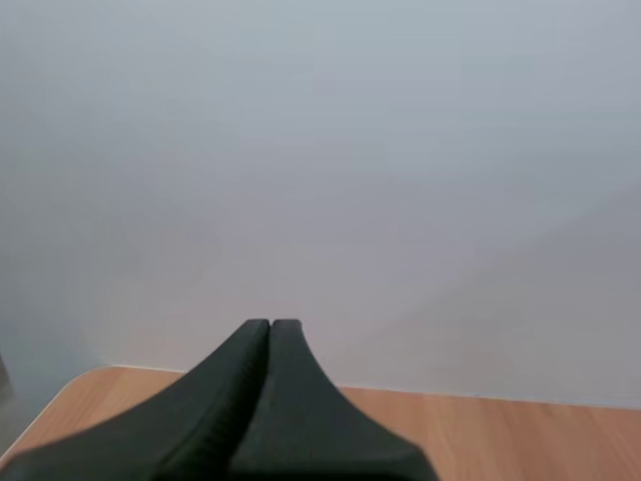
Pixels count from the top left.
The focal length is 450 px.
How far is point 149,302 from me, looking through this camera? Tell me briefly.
Roughly 513 mm from the viewpoint.

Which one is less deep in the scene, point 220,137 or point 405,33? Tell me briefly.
Point 405,33 is nearer the lens.

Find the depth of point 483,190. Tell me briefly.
Estimated at 414 mm.

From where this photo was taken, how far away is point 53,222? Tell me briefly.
480 mm.

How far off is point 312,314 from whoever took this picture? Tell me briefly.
Its depth is about 496 mm.

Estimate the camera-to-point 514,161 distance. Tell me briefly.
399 mm or so.

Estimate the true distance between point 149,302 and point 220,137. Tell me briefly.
I get 218 mm.

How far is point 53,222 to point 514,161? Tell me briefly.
It comes to 473 mm.

